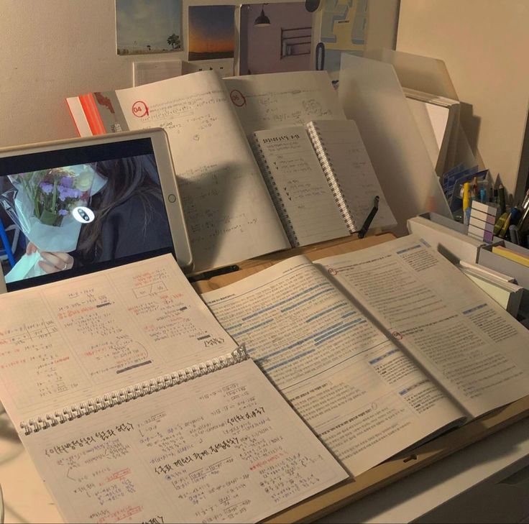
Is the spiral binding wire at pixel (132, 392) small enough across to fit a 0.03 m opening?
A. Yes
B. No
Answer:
A
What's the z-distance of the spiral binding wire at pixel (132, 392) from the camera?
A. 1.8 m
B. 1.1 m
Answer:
B
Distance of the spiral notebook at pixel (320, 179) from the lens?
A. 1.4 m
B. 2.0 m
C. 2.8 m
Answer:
A
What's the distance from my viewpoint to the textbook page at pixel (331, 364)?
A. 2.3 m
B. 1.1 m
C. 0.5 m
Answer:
B
